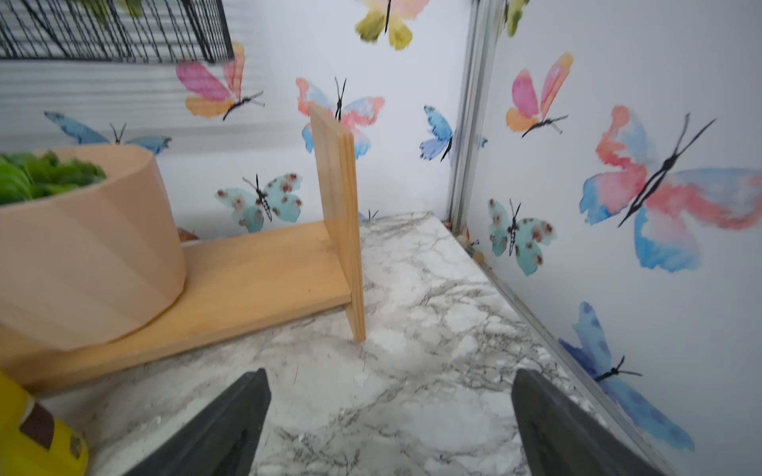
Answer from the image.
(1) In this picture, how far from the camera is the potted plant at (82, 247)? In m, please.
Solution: about 0.175m
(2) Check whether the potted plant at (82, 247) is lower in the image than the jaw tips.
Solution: no
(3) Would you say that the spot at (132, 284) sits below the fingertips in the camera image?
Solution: no
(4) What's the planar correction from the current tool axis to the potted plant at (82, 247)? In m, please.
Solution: 0.199m to the left, then 0.004m up
